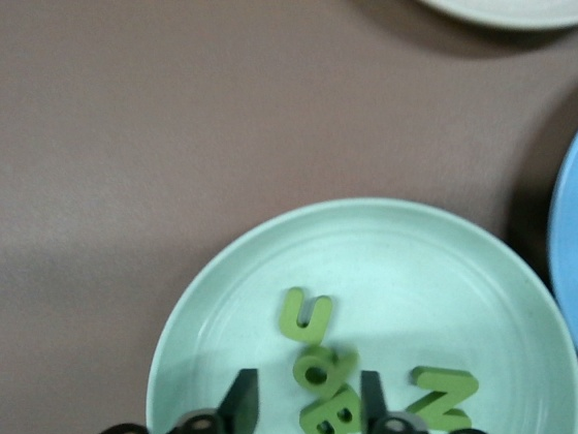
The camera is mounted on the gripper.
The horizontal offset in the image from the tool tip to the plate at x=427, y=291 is 2 inches right.
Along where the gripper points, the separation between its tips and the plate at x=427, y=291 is 1 inch.
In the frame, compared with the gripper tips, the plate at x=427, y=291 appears higher.
